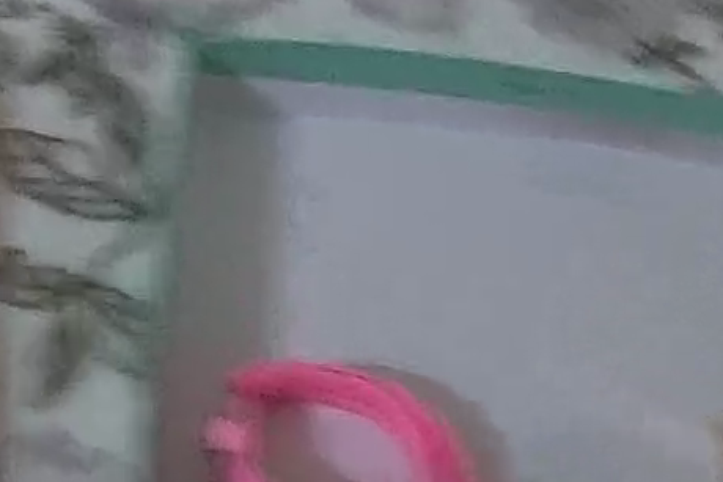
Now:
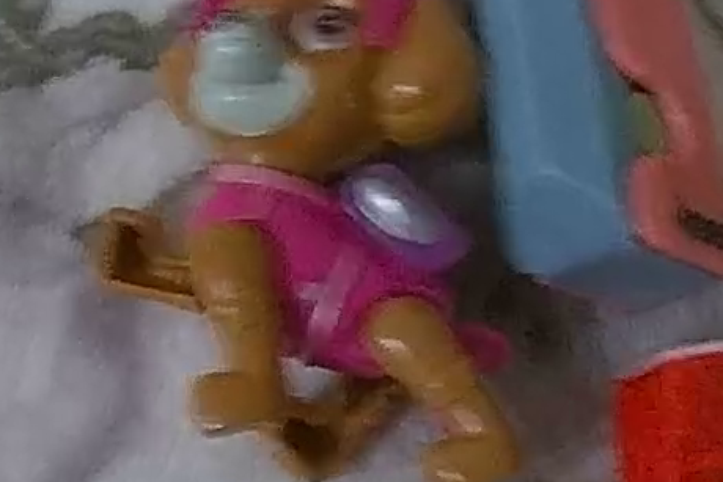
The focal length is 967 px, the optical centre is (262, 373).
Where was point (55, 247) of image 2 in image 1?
out of view
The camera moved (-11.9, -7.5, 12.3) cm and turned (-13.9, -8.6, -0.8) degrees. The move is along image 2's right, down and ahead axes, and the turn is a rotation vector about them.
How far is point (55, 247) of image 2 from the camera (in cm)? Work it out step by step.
Same point in image 1: out of view, so can't triangulate
Depth by eye ≈ 14.9 cm
